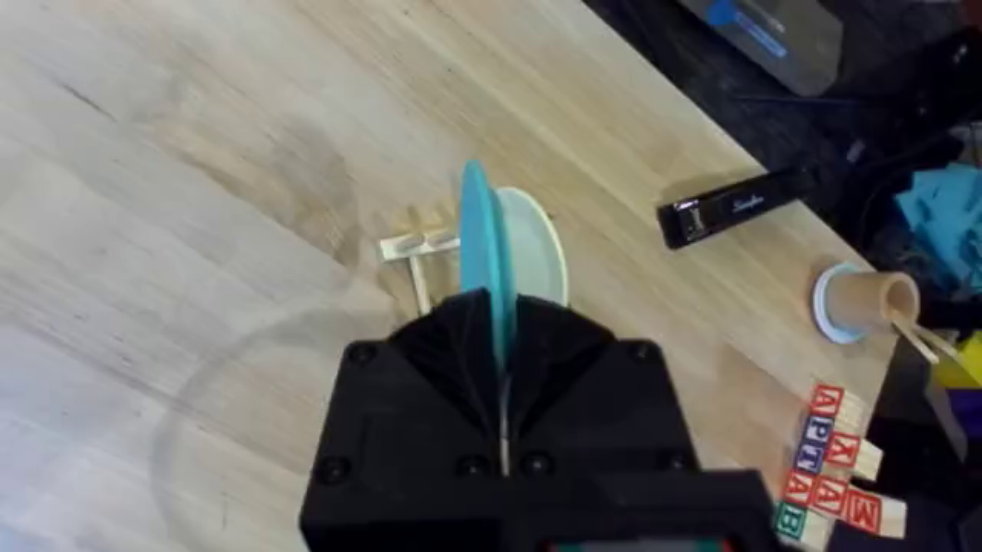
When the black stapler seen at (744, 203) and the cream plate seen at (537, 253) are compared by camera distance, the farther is the black stapler.
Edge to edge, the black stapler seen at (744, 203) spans 33 millimetres.
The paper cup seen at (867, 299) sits 532 millimetres from the camera.
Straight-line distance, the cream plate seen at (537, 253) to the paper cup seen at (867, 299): 370 millimetres.
